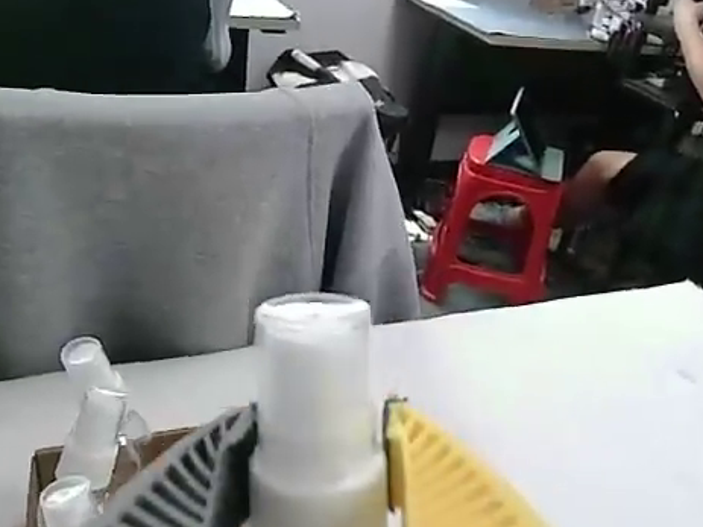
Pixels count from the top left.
(1) Farther one, pixel (138, 111) or pixel (671, 435)?
Solution: pixel (671, 435)
(2) what is distance between pixel (108, 328) and pixel (671, 435)
Answer in mm. Digits only.
Solution: 441
(3) Depth reading at pixel (541, 99)? Answer in mm. Digits only.
Solution: 2089
(4) Looking from the camera, how much further away is pixel (261, 295) than pixel (612, 506)? Answer in mm. Digits only.
Solution: 84
(5) please estimate depth for pixel (110, 199)
Answer in mm. Digits only.
Solution: 462
